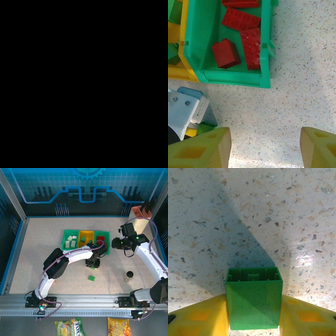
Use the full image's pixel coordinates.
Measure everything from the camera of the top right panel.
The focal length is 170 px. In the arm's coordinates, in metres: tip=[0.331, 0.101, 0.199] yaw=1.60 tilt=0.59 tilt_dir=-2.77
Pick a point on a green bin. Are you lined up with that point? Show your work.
Green bin: at (211, 25)
Spot straight below the gripper: (289, 104)
Offset right in the image: about -0.125 m
Offset up in the image: about 0.134 m
Image right, in the arm's axes = (cos(yaw), sin(yaw)) = (cos(1.60), sin(1.60)) = (-0.029, 1.000)
Image up, in the arm's axes = (-sin(yaw), cos(yaw)) = (-1.000, -0.029)
Move = offset right * image right + offset up * image up = -0.125 * (-0.029, 1.000) + 0.134 * (-1.000, -0.029) = (-0.130, -0.129) m
New position = tip + move = (0.331, 0.101) + (-0.130, -0.129) = (0.201, -0.028) m
Distance to move = sqrt((-0.130)^2 + (-0.129)^2) = 0.183 m
Lined up (within 0.02 m)? 0.183 >= 0.02, so no
